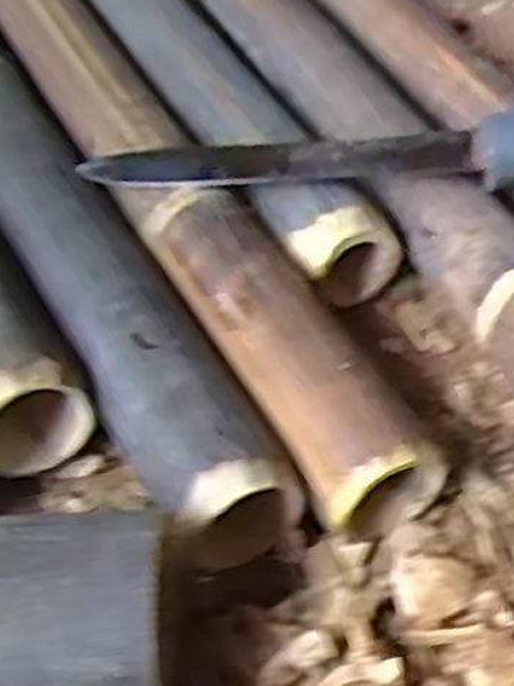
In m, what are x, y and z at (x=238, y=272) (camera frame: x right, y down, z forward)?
(-0.009, -0.033, 0.500)

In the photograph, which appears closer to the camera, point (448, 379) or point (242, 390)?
point (242, 390)

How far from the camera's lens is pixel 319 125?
24.67 inches

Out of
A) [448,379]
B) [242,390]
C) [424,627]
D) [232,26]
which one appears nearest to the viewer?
[424,627]

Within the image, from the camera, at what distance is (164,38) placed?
687 mm

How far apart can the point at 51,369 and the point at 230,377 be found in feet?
0.264

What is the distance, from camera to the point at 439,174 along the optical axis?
542mm

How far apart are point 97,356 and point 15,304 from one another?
4.9 cm

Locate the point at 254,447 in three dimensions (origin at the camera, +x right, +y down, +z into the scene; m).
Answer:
(-0.001, 0.045, 0.434)

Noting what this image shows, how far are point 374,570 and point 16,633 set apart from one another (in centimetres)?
15.7

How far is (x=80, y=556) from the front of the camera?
370mm

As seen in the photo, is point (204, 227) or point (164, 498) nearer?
point (164, 498)

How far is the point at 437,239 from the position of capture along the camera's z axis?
0.533 meters

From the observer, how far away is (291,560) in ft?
1.448

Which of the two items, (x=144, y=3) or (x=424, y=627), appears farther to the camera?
(x=144, y=3)

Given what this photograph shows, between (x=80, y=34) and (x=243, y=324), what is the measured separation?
0.982 ft

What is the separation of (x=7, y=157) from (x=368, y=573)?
1.073 feet

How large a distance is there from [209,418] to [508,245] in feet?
0.592

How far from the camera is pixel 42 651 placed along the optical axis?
1.167ft

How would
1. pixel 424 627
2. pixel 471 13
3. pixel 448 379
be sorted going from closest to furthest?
pixel 424 627, pixel 448 379, pixel 471 13

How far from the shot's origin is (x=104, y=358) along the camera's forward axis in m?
0.483

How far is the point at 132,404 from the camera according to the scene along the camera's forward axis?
0.464 m

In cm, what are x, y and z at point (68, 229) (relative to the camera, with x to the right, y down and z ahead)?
(-9.5, -5.7, 53.6)
